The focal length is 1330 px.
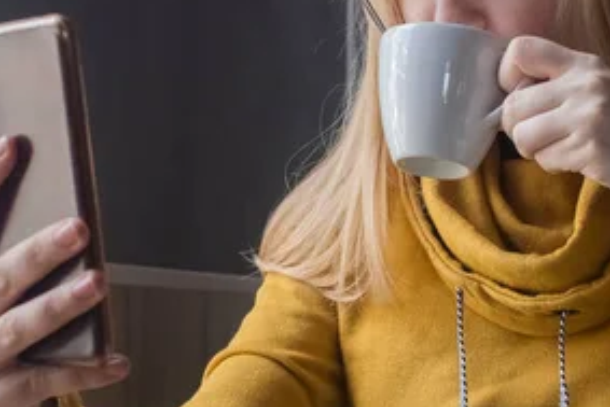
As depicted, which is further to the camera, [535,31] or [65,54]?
[535,31]

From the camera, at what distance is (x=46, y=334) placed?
723mm

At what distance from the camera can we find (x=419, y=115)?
0.83m

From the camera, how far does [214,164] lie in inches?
67.7

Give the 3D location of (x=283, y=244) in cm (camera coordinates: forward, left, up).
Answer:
(120, 2, -4)

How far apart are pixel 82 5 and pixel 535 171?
57 cm

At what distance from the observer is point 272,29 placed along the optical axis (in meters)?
1.90

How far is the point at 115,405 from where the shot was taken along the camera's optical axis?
4.57 ft

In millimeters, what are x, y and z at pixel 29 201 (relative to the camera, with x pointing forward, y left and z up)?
(726, 148, 1)

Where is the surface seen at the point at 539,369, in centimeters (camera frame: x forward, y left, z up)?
(103, -18, -13)

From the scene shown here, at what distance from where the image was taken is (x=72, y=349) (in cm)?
73

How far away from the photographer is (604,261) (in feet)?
3.25

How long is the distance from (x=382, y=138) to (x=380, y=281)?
0.42 feet

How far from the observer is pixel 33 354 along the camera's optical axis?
2.42ft

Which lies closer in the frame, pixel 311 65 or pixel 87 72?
pixel 87 72

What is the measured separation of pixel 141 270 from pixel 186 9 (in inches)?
14.2

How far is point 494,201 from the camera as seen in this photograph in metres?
1.07

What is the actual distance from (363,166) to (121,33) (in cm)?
45

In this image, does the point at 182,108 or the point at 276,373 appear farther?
the point at 182,108

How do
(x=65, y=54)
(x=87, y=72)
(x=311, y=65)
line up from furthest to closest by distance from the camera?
1. (x=311, y=65)
2. (x=87, y=72)
3. (x=65, y=54)

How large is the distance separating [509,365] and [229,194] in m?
0.79

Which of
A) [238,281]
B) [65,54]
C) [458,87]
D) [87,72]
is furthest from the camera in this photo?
[238,281]

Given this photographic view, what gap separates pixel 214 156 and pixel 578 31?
2.60 ft
